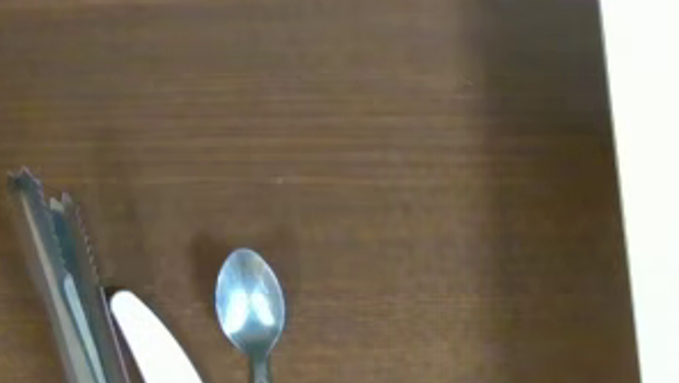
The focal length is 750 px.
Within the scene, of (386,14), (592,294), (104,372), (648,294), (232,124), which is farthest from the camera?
(386,14)

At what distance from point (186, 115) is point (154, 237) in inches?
2.45

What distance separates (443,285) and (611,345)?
2.78 inches

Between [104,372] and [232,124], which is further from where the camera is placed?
[232,124]

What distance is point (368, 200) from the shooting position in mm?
338

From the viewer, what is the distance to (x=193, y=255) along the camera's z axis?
0.32m

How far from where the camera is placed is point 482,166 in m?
0.35

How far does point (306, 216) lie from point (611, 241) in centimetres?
13.0

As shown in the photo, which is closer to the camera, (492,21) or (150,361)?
(150,361)

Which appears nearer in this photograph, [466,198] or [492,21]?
[466,198]

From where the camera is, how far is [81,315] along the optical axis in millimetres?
306

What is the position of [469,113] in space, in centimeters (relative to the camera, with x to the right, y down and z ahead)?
(5.7, -3.5, 35.8)

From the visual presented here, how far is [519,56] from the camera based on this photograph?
1.218ft

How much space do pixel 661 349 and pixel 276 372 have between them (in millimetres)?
142

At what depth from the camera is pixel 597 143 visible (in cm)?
35.5

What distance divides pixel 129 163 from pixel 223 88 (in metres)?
0.06

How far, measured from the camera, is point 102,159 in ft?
1.12

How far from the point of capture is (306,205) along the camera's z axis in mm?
336

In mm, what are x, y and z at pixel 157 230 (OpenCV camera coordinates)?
(-82, 17, 328)

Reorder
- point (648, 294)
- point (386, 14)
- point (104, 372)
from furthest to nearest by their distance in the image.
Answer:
point (386, 14)
point (104, 372)
point (648, 294)

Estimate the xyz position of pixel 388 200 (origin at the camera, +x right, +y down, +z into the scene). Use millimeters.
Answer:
(20, 5, 339)

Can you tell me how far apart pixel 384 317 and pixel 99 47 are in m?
0.19

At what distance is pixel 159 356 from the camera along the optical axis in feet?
0.99
